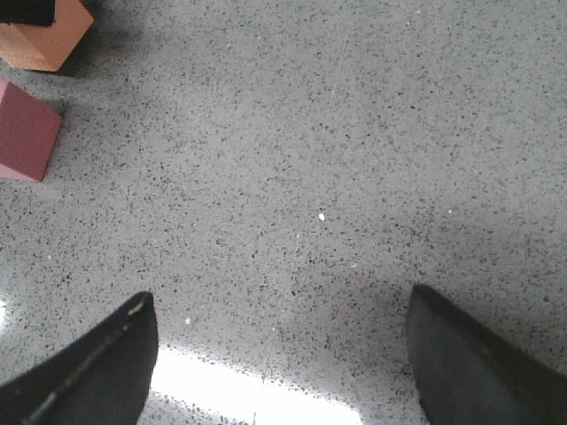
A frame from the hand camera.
The forward offset of the pink block at <30, 126> from the gripper's fingertips along the gripper's pointing direction is 9.5 inches.
The forward offset of the orange block at <28, 46> from the gripper's fingertips along the gripper's pointing direction is 10.2 inches.
The forward offset of the bright glare strip at <231, 393> from the gripper's fingertips along the gripper's pointing direction is 4.8 inches.
Horizontally, the bright glare strip at <231, 393> is offset from the gripper to the left.
The gripper's vertical error to the bright glare strip at <231, 393>, expressed in its own frame, is 5.6 inches down.
To grasp the orange block at <28, 46>, the jaws have to slide left.
